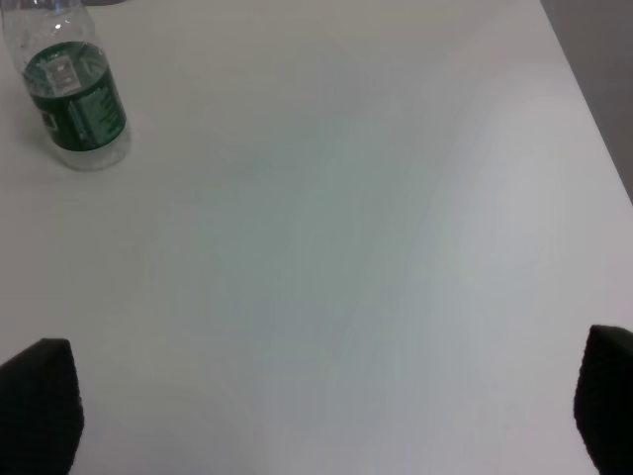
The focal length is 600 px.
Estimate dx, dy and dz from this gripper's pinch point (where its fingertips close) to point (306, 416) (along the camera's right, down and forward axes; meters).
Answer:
(-0.010, 0.071, 0.224)

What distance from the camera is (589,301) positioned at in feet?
1.341

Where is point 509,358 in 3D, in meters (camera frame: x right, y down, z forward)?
(0.119, 0.075, 0.377)

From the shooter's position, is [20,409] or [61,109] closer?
[20,409]

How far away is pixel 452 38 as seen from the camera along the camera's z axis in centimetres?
59.3

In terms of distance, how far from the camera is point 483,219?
0.448 meters

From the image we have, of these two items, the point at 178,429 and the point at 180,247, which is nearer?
the point at 178,429

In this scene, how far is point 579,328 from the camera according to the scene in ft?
1.295

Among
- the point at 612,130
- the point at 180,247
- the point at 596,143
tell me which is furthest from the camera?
the point at 612,130

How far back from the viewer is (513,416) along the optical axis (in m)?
0.354

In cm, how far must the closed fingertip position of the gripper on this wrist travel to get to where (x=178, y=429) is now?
24.0

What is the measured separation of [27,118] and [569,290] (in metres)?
0.424

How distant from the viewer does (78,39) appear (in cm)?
36.8

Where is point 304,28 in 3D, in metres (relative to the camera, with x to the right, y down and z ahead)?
(-0.014, -0.203, 0.585)

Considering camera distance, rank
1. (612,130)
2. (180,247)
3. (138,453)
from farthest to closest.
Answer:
1. (612,130)
2. (180,247)
3. (138,453)

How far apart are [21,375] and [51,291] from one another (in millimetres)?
307

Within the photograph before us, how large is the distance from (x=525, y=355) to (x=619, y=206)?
0.542ft

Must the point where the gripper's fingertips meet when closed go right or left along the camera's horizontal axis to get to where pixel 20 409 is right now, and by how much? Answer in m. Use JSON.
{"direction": "left", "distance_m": 0.050}

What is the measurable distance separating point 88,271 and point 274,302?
0.401 feet

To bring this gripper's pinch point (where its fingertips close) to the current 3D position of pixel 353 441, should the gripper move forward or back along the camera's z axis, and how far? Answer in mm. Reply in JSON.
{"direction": "forward", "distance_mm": 217}

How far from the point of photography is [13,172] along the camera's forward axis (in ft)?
1.446

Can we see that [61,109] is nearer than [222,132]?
Yes

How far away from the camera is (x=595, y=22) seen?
712 millimetres

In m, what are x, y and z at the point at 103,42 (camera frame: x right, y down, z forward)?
(-0.193, -0.176, 0.545)

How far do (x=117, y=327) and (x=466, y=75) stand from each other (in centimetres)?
37.8

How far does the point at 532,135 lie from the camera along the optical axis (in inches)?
20.14

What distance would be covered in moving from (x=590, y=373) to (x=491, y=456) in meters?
0.242
